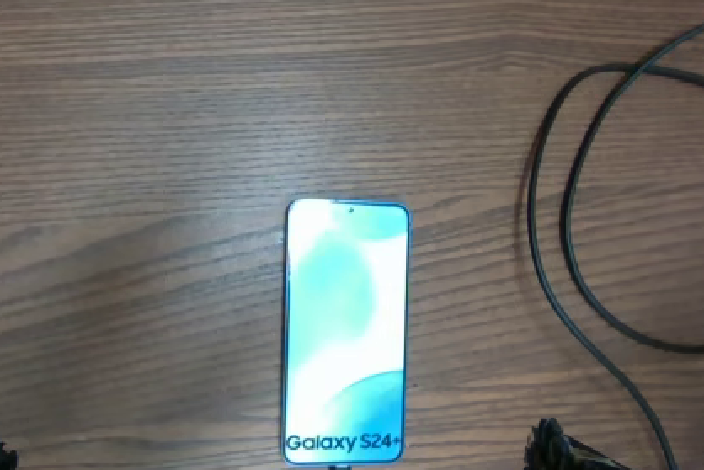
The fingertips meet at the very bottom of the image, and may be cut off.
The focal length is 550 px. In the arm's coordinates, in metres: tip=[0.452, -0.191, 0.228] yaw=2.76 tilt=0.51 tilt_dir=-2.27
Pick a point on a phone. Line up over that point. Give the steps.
Phone: pixel (347, 236)
Spot straight below the gripper: (203, 328)
Offset right in the image ≈ 0.084 m
Offset up in the image ≈ 0.055 m
Image right, in the arm's axes = (cos(yaw), sin(yaw)) = (cos(2.76), sin(2.76)) = (-0.928, 0.372)
Image up, in the arm's axes = (-sin(yaw), cos(yaw)) = (-0.372, -0.928)
Move = offset right × image right + offset up × image up = 0.084 × (-0.928, 0.372) + 0.055 × (-0.372, -0.928) = (-0.098, -0.020) m
New position = tip + move = (0.452, -0.191) + (-0.098, -0.020) = (0.354, -0.211) m
Length of the move = √((-0.098)² + (-0.020)²) = 0.100 m
Lined up to begin with (within 0.02 m)? 0.100 ≥ 0.02, so no
